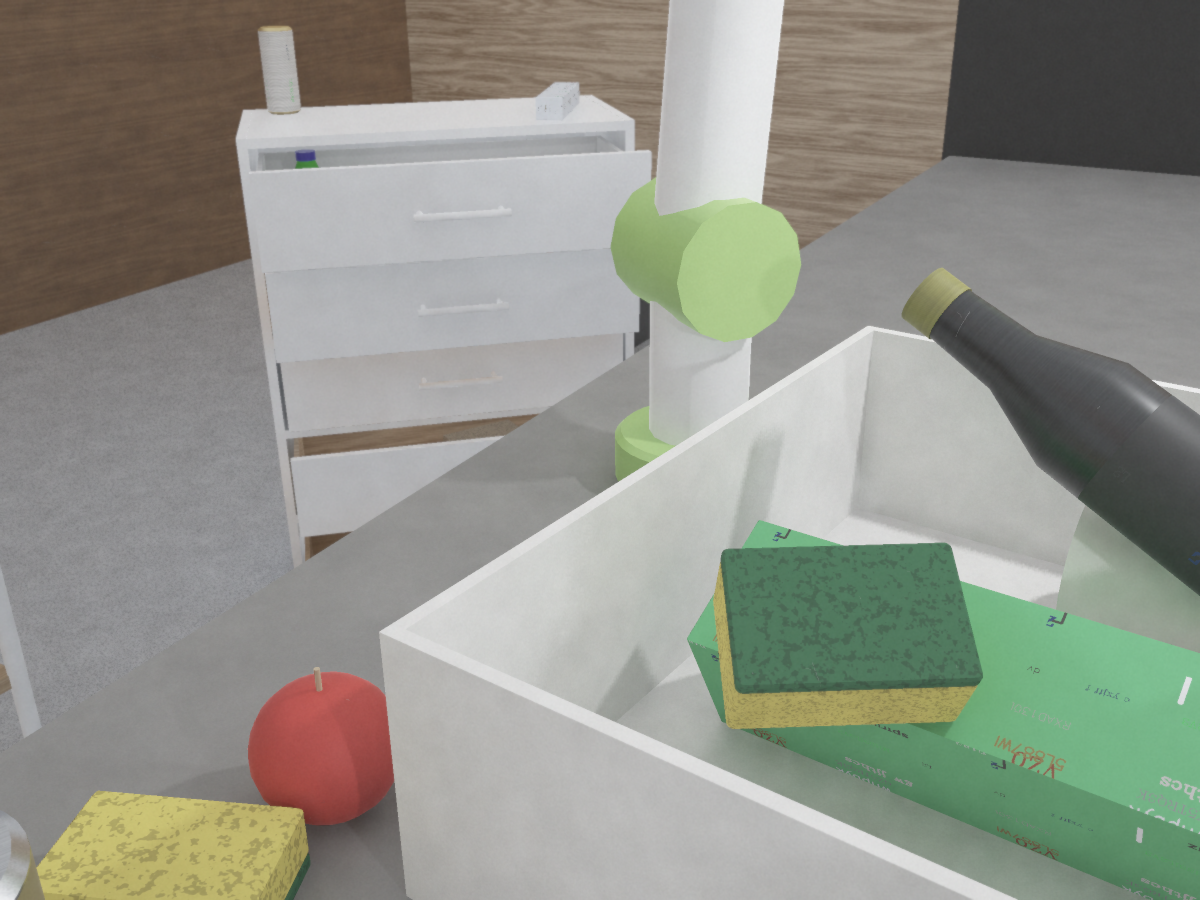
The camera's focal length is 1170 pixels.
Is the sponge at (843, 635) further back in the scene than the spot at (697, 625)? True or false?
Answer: False
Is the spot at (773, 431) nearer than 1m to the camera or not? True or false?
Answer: True
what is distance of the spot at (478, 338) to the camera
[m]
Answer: 1.794m
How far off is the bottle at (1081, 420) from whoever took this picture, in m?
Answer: 0.502m
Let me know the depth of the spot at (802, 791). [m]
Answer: 0.497m
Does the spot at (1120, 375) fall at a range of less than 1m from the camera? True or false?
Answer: True
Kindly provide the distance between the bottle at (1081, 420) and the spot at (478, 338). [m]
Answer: 1.359m
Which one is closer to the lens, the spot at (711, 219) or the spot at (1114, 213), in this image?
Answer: The spot at (711, 219)
